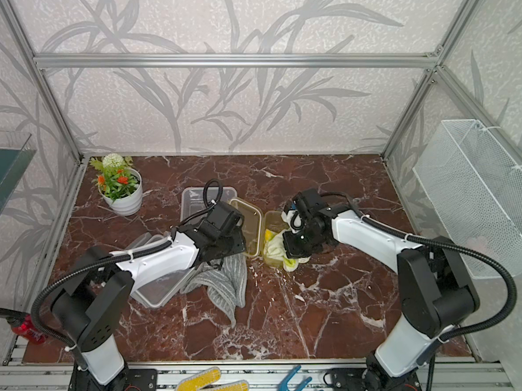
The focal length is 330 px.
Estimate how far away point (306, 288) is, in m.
0.906
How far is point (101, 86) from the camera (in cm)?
104.2
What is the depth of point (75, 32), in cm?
91.6
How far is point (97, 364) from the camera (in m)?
0.572
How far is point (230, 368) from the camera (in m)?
0.784
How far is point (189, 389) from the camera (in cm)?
74.3
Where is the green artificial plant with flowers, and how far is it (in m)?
(116, 177), 0.945 m
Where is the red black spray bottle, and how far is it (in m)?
(20, 322), 0.728 m
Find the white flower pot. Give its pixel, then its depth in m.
(130, 204), 1.014 m
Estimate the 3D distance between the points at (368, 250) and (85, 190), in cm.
92.3
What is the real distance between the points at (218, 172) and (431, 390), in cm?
82.5
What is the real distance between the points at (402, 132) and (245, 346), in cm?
89.6
